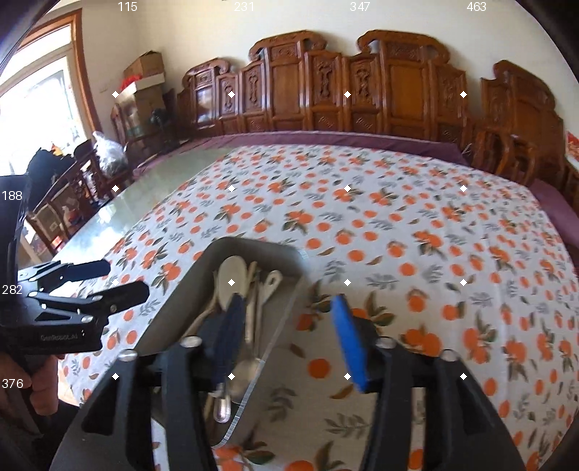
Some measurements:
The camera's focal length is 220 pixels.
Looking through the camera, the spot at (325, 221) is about 0.344 metres away.
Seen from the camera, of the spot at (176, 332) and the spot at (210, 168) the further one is the spot at (210, 168).
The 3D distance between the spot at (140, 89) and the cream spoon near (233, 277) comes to 1.964 metres.
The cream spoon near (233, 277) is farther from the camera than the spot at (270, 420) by 0.090 metres.
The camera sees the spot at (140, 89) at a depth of 1.180 metres.
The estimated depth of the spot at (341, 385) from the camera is 0.168 metres.
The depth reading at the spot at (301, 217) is 0.358 metres.
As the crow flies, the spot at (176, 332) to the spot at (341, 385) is 0.175 metres.
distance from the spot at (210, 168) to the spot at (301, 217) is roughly 0.402 metres
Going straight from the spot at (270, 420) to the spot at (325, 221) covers 0.281 metres.
